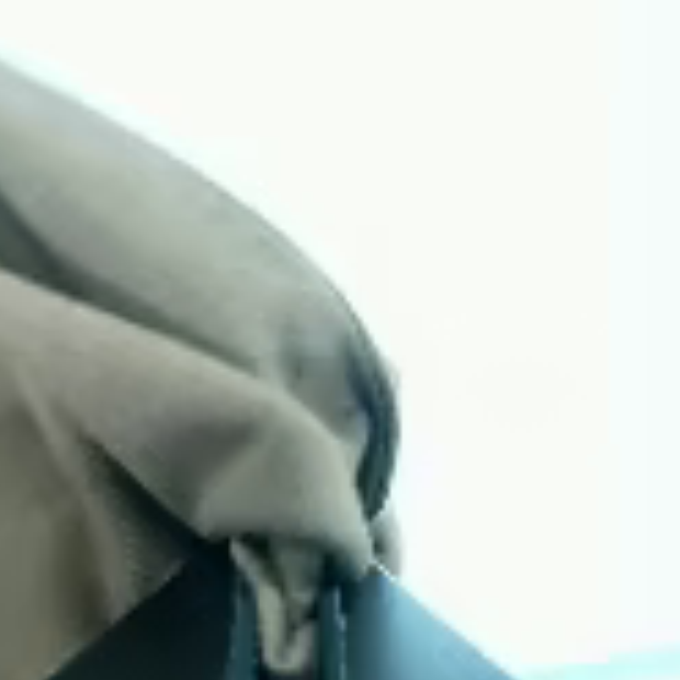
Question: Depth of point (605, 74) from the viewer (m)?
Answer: about 0.644 metres

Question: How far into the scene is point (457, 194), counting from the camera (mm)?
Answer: about 600 millimetres

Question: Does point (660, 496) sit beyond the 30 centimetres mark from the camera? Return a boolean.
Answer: true

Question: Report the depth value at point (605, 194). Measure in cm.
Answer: about 62.5 centimetres

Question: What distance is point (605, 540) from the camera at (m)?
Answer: about 0.575 metres

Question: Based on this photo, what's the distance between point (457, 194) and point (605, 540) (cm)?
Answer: about 16.7 centimetres

